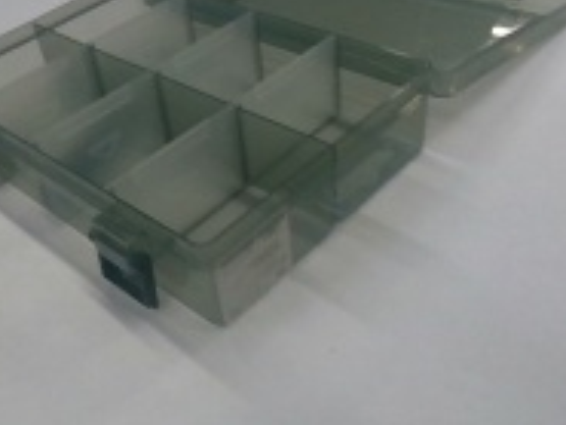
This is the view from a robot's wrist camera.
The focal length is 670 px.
The z-distance from the camera to the surface at 316,215 is 24.0 cm.
The camera is separated from the surface at 445,328 by 22.1 cm.
By my estimate, the surface at 558,108 is 30.8 cm from the camera.
